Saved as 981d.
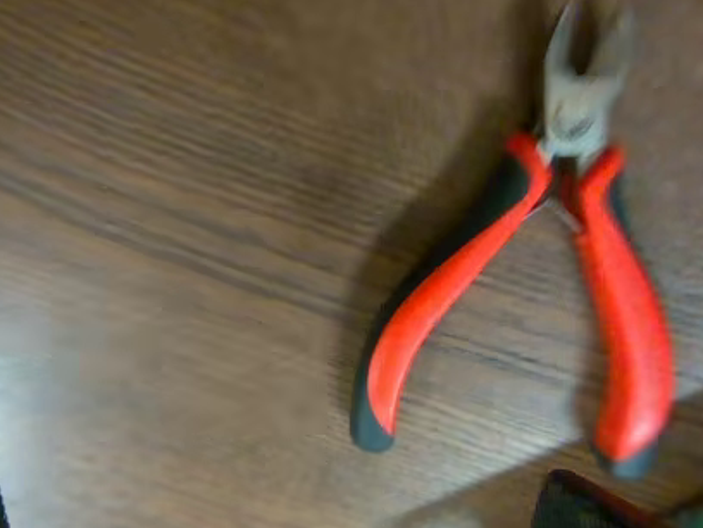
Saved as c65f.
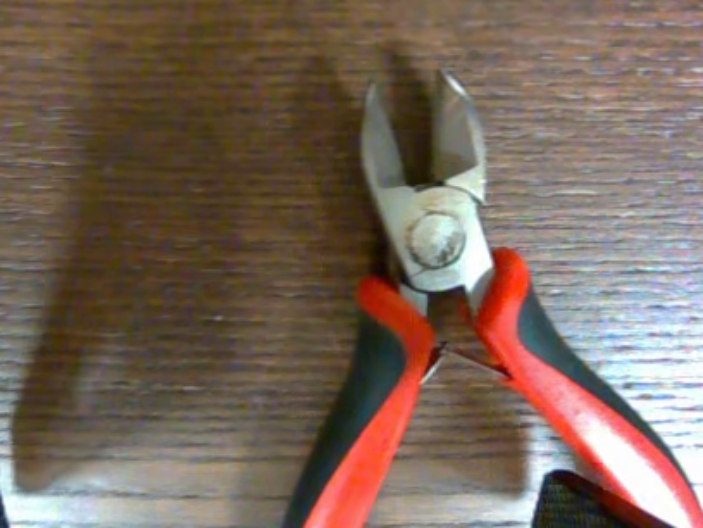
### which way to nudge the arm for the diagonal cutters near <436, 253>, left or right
Right

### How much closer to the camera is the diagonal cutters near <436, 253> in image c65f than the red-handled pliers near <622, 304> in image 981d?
49 millimetres

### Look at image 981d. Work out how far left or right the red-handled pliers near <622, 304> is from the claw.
80 millimetres right

